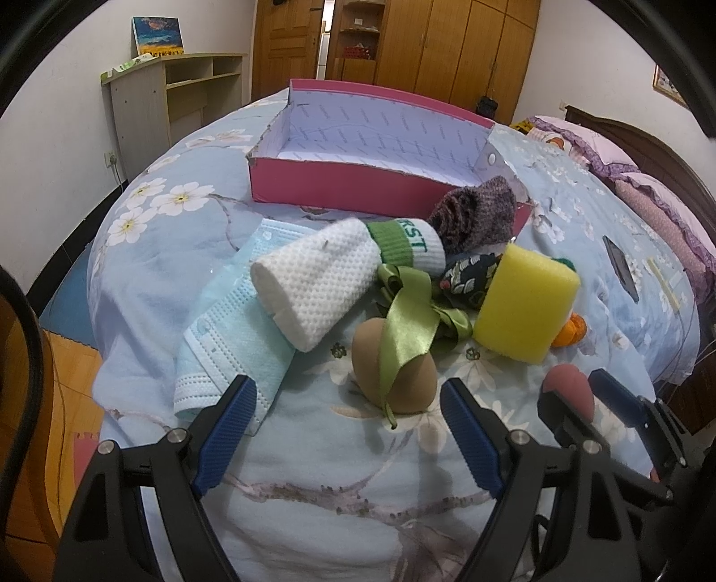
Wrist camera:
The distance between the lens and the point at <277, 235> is 16.4cm.
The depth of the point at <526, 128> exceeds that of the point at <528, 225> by 130.7cm.
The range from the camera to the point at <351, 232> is 15.8cm.
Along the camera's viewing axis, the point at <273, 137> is 25.1cm out.
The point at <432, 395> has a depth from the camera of 13.1cm.
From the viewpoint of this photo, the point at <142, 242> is 18.2cm away.
